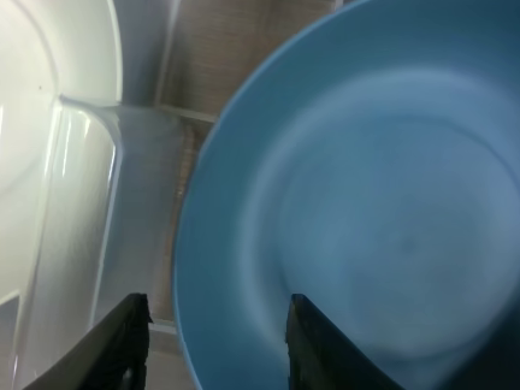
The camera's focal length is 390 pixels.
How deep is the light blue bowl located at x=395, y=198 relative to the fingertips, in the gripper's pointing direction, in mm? 87
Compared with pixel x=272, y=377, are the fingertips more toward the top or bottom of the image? top
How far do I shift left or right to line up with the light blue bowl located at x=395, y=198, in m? 0.081 to the right
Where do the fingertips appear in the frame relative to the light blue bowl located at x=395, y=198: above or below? below
